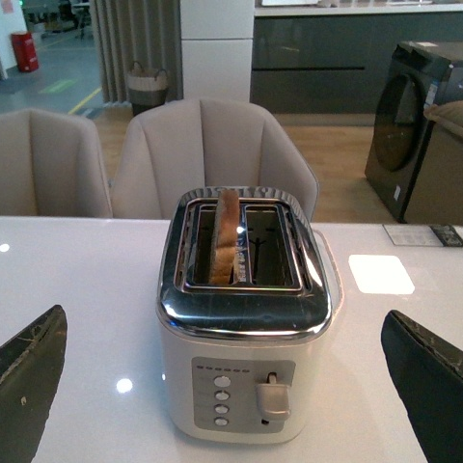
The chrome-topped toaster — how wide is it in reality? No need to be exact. 14 centimetres.
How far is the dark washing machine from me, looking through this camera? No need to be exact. 182 centimetres.
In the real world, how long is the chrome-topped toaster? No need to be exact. 28 centimetres.
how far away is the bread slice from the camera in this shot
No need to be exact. 38 centimetres.
